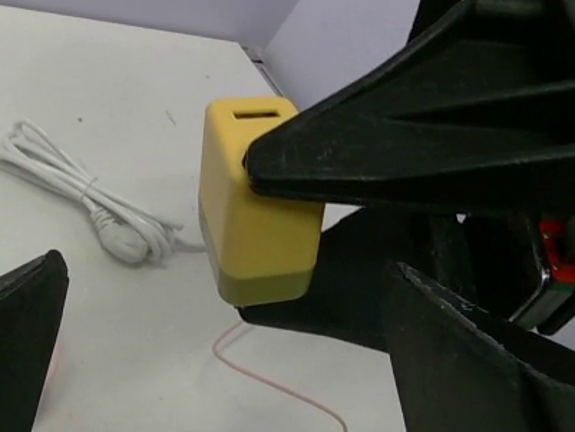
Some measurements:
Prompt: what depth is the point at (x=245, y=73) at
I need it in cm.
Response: 84.9

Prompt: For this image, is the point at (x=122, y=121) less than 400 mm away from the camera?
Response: nope

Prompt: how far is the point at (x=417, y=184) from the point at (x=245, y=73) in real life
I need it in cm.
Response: 76.2

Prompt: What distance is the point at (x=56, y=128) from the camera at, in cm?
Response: 53.3

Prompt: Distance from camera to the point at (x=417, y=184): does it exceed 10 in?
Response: nope

